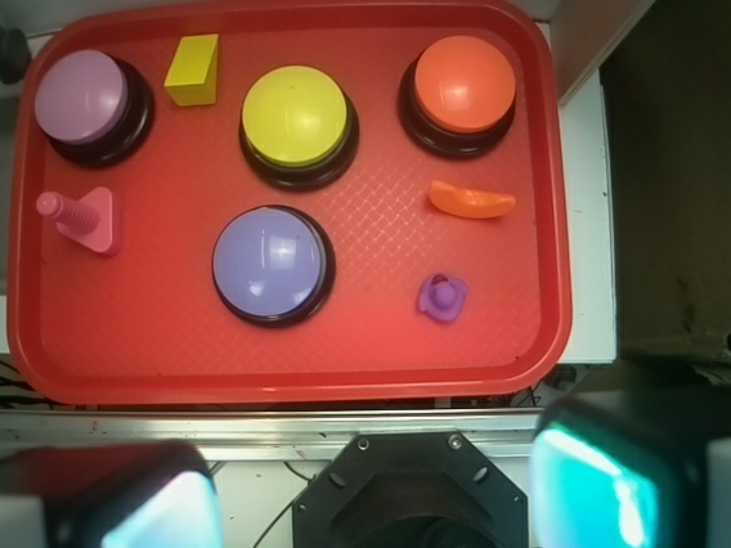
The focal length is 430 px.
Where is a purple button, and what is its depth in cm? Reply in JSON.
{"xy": [272, 264], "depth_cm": 28.3}
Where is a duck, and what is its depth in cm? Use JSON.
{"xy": [443, 296], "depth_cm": 28.6}
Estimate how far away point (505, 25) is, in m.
0.318
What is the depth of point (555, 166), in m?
0.310
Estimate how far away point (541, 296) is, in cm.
31.4
